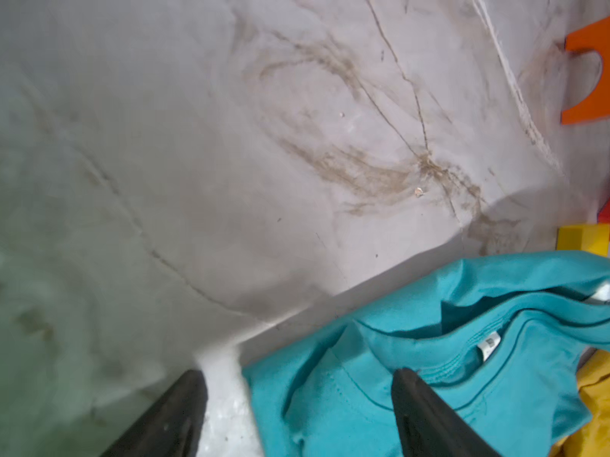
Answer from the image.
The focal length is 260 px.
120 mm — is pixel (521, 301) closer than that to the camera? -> No
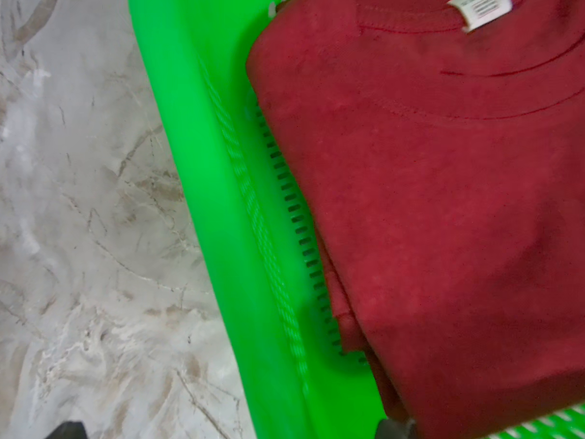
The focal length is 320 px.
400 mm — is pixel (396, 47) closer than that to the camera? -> Yes
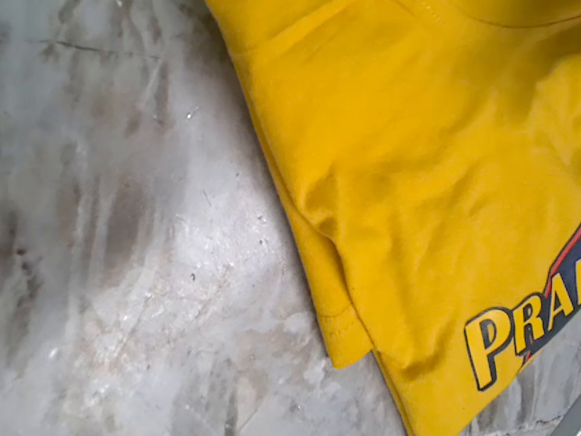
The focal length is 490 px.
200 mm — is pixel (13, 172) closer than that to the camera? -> Yes
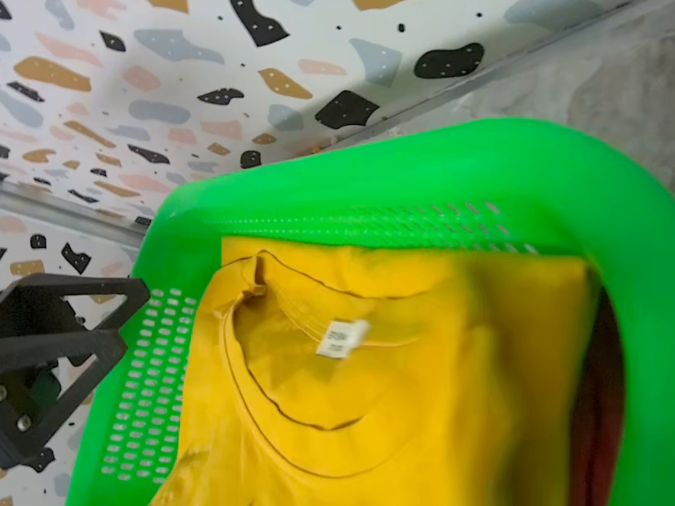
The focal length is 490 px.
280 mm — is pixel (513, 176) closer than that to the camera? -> Yes
